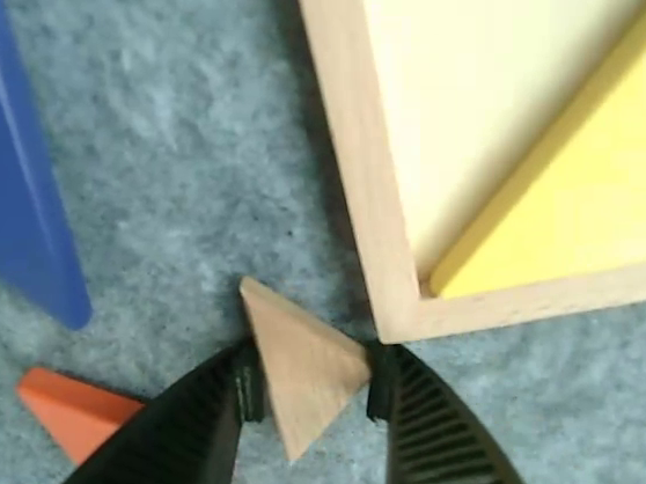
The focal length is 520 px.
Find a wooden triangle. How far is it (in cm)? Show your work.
Location: (302, 368)
Edges: (264, 370), (359, 345)
Apparent span = sqrt((359 - 264)^2 + (370 - 345)^2) = 98 px
Actual span ≈ 2.1 cm
Distance = focal length * actual span / apparent span = 520 * 2.1 / 98 = 11.1 cm
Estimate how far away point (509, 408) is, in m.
0.124
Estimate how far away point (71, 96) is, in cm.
9.7
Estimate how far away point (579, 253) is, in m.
0.097
